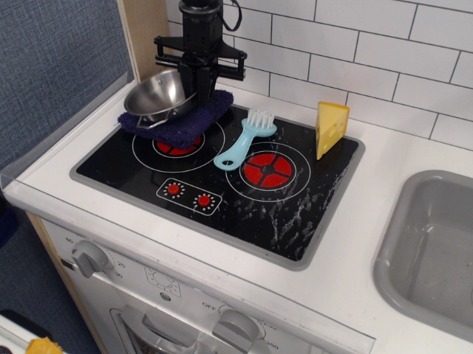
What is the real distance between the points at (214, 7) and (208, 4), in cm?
0.8
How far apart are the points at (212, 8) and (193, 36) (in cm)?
3.6
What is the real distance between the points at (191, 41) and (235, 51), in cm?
4.6
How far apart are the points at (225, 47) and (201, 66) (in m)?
0.033
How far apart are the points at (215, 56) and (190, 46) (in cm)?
2.8
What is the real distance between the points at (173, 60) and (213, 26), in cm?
6.1
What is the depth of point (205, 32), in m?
0.445
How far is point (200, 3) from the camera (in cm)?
42.7
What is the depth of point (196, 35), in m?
0.450
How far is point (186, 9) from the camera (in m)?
0.427
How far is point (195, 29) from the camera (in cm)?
44.6
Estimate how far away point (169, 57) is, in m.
0.486
